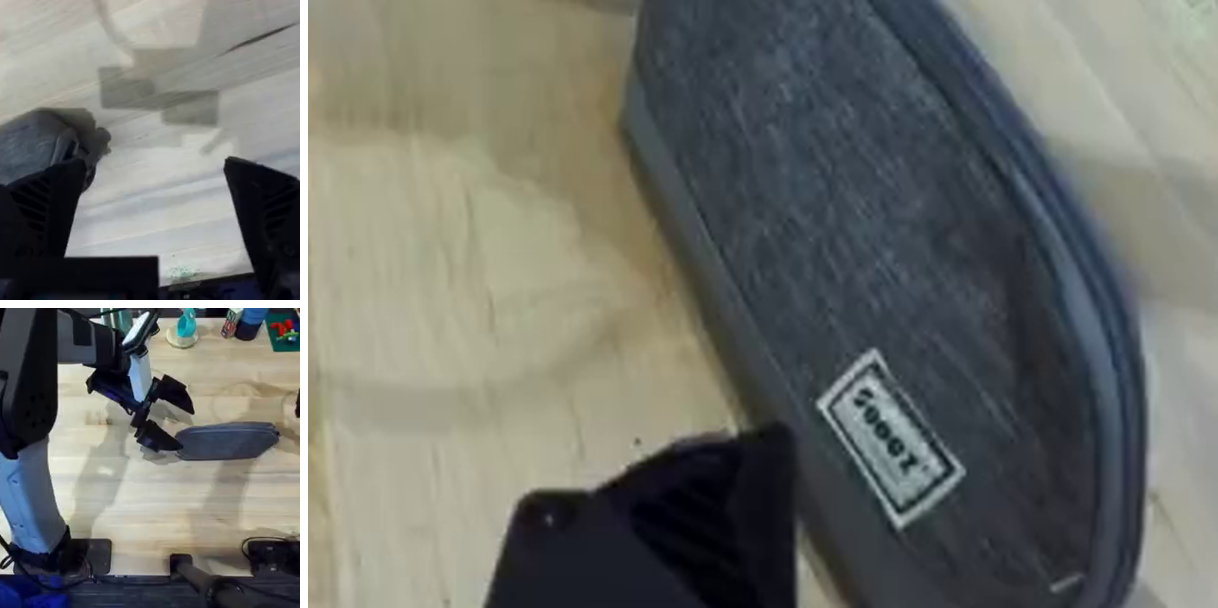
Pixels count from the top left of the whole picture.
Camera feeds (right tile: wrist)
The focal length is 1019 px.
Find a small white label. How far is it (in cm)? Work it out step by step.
Position in the image: (888, 443)
Opposite edges: (841, 376), (933, 503)
Apparent size = sqrt((933 - 841)^2 + (503 - 376)^2) = 157 px
Real size ≈ 3.6 cm
Depth = focal length * real size / apparent size = 1019 * 3.6 / 157 = 23.4 cm
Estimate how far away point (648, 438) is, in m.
0.270
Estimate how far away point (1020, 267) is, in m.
0.210
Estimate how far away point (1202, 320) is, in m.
0.327
